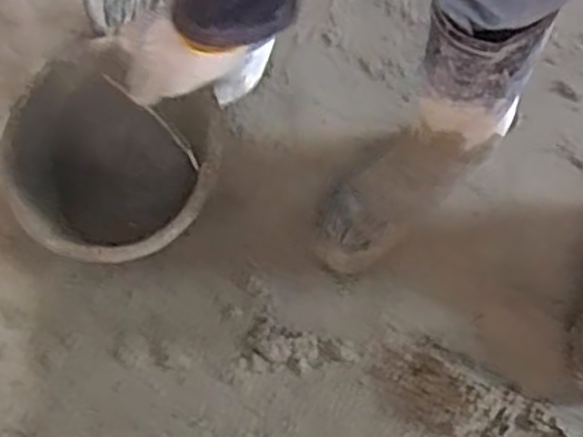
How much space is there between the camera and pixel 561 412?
910 mm

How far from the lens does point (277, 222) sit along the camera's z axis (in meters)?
1.032

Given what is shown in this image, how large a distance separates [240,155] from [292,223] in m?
0.115

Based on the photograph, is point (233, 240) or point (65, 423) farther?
point (233, 240)

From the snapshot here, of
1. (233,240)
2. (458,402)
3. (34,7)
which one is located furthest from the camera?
(34,7)

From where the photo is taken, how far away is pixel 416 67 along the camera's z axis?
3.649 feet

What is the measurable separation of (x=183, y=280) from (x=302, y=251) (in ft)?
0.510

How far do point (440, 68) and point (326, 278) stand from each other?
328 mm

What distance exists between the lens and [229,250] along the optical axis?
1011 mm

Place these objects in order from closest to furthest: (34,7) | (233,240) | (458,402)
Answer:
(458,402)
(233,240)
(34,7)

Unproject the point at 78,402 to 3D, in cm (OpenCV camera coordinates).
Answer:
(-24.8, 21.5, 92.4)

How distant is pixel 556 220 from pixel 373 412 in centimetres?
35.0

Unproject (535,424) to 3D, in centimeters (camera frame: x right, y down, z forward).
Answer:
(28.0, 23.7, 90.7)

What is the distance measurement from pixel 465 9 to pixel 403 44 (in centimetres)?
44.7

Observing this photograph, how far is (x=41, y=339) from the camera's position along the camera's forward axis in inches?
37.92

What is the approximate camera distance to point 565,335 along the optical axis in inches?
37.22

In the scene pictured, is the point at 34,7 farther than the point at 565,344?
Yes

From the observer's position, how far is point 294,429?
2.988ft

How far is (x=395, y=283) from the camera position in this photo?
99.6 cm

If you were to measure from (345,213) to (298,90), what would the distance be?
0.209 meters

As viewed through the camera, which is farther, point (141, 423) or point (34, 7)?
point (34, 7)

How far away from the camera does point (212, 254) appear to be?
101.0 cm

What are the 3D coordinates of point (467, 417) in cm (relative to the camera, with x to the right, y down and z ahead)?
(19.8, 22.4, 89.0)
